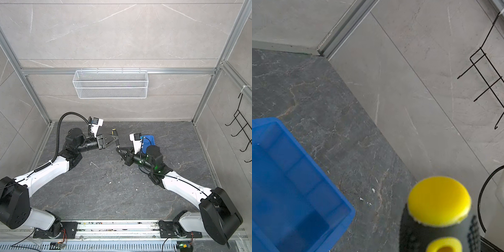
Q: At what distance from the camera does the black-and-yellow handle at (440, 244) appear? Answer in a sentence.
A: The camera depth at the black-and-yellow handle at (440, 244) is 0.059 m.
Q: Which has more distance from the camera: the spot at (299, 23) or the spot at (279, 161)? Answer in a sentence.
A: In terms of distance to the camera, between the spot at (279, 161) and the spot at (299, 23) the larger belongs to the spot at (299, 23).
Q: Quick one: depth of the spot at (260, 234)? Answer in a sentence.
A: The picture puts the spot at (260, 234) at a depth of 0.317 m.
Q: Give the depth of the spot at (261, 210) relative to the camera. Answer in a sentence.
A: Measured from the camera, the spot at (261, 210) is 0.390 m away.
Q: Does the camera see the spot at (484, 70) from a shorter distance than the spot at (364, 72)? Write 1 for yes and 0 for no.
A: 1
